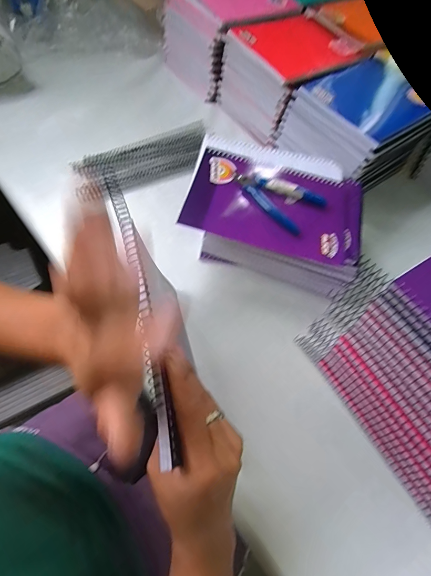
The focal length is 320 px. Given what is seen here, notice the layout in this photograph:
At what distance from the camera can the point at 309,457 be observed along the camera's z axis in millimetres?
333

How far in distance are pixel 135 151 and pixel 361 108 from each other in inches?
15.91

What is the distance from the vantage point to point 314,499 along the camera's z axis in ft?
1.035

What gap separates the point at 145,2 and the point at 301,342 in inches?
28.35

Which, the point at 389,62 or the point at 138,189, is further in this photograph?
the point at 389,62

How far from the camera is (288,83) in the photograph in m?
0.470

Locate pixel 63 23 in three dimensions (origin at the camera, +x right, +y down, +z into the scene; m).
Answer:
(-0.298, -0.519, 0.620)

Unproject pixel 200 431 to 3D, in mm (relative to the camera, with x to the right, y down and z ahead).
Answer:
(-10, 93, 206)

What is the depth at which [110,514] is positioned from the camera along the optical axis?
35.7 centimetres

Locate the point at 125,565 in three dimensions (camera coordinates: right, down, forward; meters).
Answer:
(-0.090, 0.277, 0.316)

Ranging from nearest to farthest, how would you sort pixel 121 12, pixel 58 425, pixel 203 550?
pixel 203 550 → pixel 58 425 → pixel 121 12

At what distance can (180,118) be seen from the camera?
607 millimetres

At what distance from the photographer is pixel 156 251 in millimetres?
424

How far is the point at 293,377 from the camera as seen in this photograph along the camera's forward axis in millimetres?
368

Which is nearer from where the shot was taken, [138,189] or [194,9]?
[138,189]

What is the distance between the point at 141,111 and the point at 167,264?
1.183 ft

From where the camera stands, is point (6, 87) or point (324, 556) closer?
point (324, 556)

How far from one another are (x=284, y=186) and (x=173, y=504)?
34.8 centimetres

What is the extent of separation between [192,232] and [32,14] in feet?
1.806

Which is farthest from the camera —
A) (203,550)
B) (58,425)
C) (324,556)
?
(58,425)

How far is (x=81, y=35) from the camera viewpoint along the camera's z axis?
643 mm

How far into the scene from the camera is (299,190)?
39.4 cm

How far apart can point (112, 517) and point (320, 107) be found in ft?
1.968
